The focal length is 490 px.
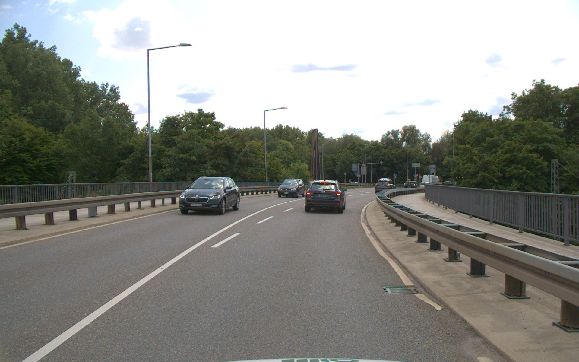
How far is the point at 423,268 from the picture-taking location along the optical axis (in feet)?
26.8

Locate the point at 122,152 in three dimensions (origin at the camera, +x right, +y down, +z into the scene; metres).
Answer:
(-21.23, -3.05, 60.29)

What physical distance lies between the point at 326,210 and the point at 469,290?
14.9 meters

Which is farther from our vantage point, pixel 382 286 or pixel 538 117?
pixel 538 117

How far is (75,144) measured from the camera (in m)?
58.6

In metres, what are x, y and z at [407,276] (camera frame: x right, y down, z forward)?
(1.81, 1.50, 7.78)

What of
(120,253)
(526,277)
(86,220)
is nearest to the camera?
(526,277)

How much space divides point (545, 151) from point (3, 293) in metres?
71.3

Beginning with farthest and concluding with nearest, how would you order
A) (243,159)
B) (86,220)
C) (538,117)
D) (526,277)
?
(538,117), (243,159), (86,220), (526,277)

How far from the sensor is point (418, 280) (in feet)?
25.2

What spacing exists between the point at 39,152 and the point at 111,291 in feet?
190

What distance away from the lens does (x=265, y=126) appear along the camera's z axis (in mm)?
53326

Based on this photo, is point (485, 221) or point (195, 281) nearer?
point (195, 281)

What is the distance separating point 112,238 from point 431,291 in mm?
8289

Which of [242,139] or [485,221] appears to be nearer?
[485,221]

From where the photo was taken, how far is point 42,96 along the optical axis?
75.4 m

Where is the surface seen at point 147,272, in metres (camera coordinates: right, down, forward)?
(-2.36, 1.45, 7.80)

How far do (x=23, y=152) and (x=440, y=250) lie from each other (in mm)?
60182

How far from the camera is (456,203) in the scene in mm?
19622

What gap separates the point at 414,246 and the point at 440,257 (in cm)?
150

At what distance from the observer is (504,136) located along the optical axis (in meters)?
69.9

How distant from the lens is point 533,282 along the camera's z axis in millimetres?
4993

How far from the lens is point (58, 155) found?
198ft
